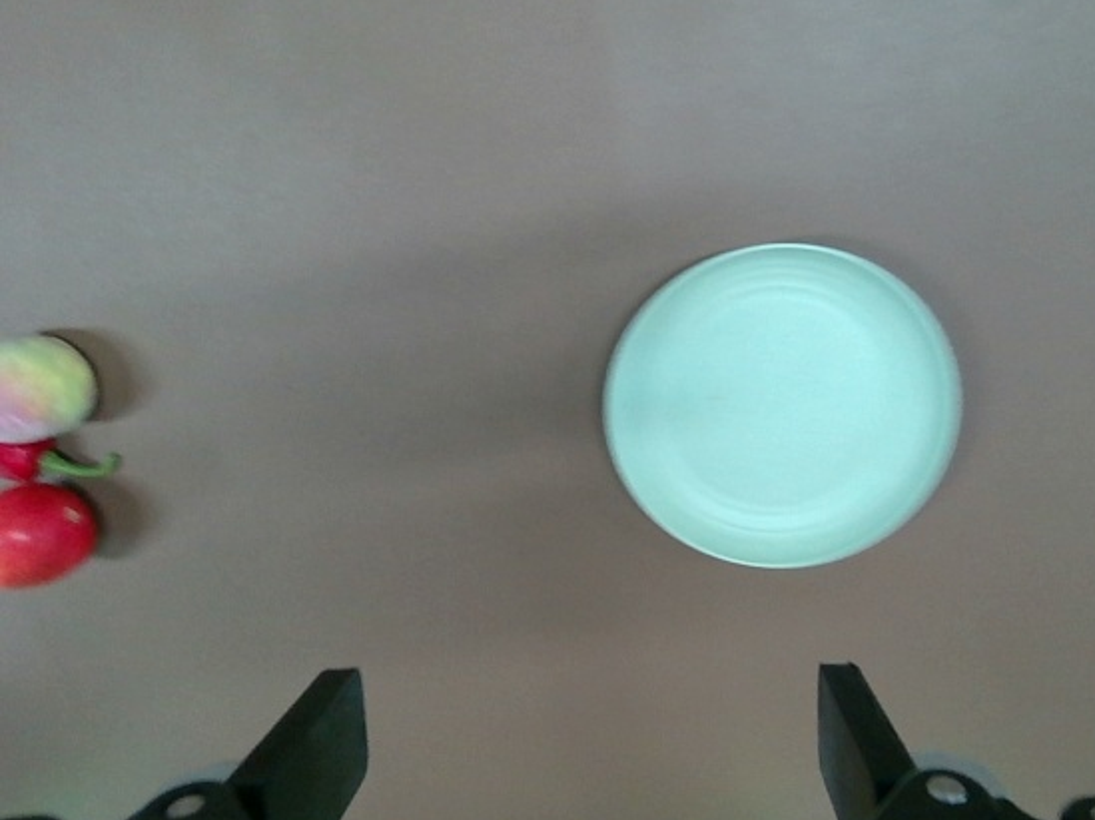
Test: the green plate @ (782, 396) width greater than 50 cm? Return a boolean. False
